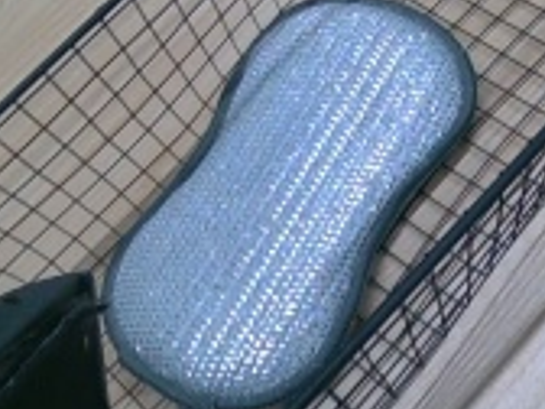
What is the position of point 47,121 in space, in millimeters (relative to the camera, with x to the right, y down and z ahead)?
(-102, -37, 338)

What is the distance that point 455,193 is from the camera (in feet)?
0.844

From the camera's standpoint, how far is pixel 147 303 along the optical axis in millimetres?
254

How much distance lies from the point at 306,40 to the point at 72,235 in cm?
12.6

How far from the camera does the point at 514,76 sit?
27.0cm

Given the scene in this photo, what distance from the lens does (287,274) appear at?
0.800 feet

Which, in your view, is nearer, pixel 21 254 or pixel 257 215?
pixel 257 215

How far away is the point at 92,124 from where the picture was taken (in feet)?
1.077

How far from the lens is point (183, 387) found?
0.781 feet

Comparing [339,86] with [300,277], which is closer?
[300,277]

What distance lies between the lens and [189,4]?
13.39 inches

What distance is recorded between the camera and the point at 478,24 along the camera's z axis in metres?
0.285

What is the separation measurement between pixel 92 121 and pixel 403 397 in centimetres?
18.6

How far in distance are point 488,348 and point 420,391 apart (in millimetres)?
27

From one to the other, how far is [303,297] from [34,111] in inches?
6.93

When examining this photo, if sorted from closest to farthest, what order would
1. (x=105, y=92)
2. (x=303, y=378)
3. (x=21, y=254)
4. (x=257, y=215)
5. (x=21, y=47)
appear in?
(x=303, y=378), (x=257, y=215), (x=21, y=254), (x=105, y=92), (x=21, y=47)

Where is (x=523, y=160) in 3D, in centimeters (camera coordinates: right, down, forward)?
(6.1, -1.1, 16.5)
